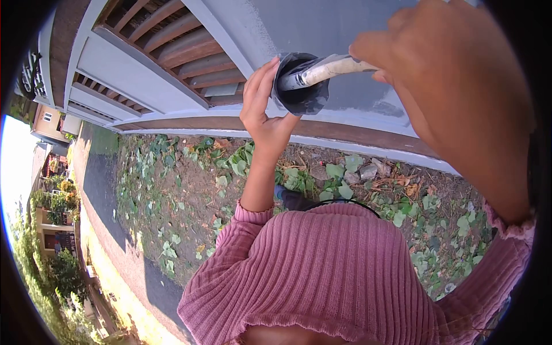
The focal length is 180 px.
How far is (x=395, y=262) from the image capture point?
154 millimetres

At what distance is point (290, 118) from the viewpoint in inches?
8.41

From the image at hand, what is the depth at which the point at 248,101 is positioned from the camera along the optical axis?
196 millimetres

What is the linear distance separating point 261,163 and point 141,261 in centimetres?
265.8

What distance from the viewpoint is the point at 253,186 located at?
295 millimetres

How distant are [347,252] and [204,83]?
2.713 feet

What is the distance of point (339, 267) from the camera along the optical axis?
169 millimetres

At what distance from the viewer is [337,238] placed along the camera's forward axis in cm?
20.9

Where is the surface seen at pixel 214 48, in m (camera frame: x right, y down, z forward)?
(-0.182, -0.401, 0.439)

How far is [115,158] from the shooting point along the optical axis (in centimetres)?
226.4

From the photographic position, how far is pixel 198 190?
5.168 ft

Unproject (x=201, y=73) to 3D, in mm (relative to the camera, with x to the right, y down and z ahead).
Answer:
(-291, -416, 603)

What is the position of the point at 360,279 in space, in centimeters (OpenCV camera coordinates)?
(9.5, 11.4, 14.8)

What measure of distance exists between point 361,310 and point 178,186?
1877 mm

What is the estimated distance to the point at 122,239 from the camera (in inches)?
77.42
